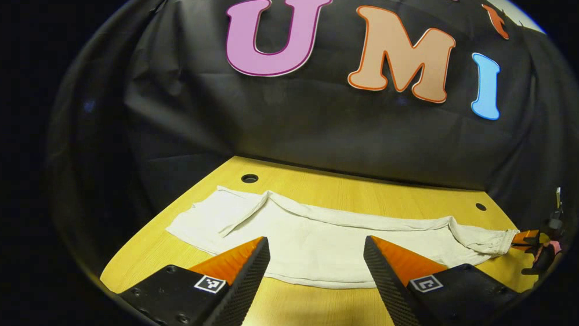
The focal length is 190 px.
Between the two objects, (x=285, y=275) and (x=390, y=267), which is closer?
(x=390, y=267)

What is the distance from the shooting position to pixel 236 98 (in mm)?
494

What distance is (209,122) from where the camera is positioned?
1.851ft

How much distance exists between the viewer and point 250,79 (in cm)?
45.1

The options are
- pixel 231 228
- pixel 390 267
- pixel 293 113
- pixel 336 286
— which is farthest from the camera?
pixel 293 113

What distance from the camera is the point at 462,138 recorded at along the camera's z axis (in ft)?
1.21

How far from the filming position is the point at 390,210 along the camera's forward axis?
411mm

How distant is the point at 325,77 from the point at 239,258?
1.444 ft

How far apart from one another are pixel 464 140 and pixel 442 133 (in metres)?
0.10

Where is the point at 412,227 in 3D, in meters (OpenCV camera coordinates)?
(0.281, 0.175, 0.339)

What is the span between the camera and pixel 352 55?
13.82 inches

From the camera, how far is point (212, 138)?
0.60 meters

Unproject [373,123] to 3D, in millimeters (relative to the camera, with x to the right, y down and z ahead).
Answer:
(216, -118, 434)

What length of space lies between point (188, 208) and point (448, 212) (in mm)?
712

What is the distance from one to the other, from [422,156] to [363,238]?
0.33 m

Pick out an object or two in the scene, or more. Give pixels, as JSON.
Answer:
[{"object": "wooden table", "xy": [305, 319]}]

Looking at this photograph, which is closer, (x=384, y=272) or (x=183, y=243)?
(x=384, y=272)

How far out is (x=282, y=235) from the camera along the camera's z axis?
35.1 cm
